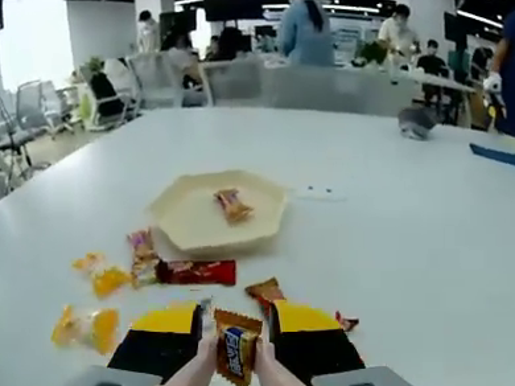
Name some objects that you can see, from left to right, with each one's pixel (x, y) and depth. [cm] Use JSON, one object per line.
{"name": "yellow wrapped candy", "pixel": [97, 329], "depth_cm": 22.8}
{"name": "gray office chair", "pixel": [159, 86], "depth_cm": 206.8}
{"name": "black television screen", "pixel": [185, 21], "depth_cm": 340.0}
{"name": "cream octagonal plate", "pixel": [186, 212], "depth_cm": 44.0}
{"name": "red candy bar", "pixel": [223, 272], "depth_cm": 31.7}
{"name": "orange brown wrapped candy", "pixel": [234, 210], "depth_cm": 41.3}
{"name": "gray office chair", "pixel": [239, 82], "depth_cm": 185.2}
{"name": "orange brown wrapped candy", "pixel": [266, 292], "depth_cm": 28.3}

